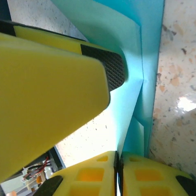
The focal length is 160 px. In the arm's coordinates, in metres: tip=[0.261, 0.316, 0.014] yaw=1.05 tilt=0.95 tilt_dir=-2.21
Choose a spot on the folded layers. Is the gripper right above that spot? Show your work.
Folded layers: pixel (148, 61)
Spot straight below the gripper: (129, 153)
Gap right in the image ~ 0.014 m
Gap up in the image ~ 0.056 m
Image right, in the arm's axes = (cos(yaw), sin(yaw)) = (cos(1.05), sin(1.05)) = (0.498, 0.867)
Image up, in the arm's axes = (-sin(yaw), cos(yaw)) = (-0.867, 0.498)
Move = gap right * image right + gap up * image up = 0.014 * (0.498, 0.867) + 0.056 * (-0.867, 0.498) = (-0.042, 0.040) m
New position = tip + move = (0.261, 0.316) + (-0.042, 0.040) = (0.219, 0.356) m
Distance to move = sqrt((-0.042)**2 + 0.040**2) = 0.058 m
Lined up (within 0.02 m)? 0.058 >= 0.02, so no
